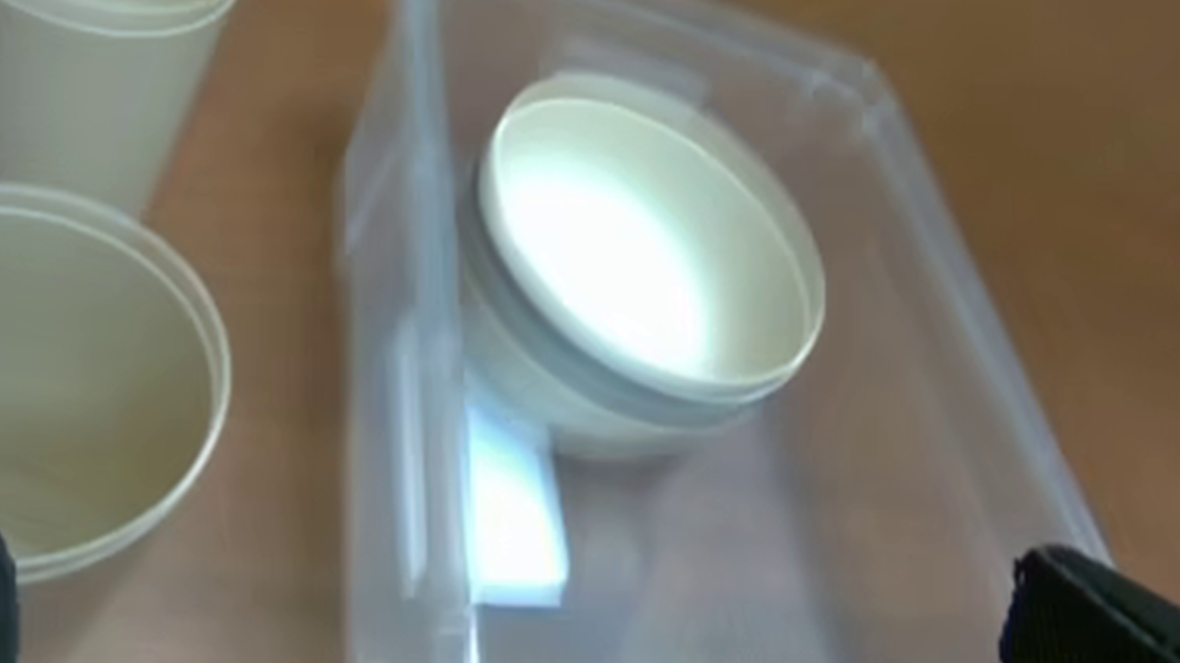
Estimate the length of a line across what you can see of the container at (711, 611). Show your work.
Actual span ≈ 29.7 cm
Edges: (347, 343), (1007, 343)
Span in the image = 1007 − 347 = 660 px
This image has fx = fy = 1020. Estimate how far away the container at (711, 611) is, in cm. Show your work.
Depth = focal length × actual span / span in the image = 1020 × 29.7 / 660 = 45.9 cm
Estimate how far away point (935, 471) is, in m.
0.461
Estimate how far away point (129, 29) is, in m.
0.297
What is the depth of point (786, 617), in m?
0.470
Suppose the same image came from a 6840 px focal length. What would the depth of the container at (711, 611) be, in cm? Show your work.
Depth = focal length × actual span / span in the image = 6840 × 29.7 / 660 = 307.8 cm
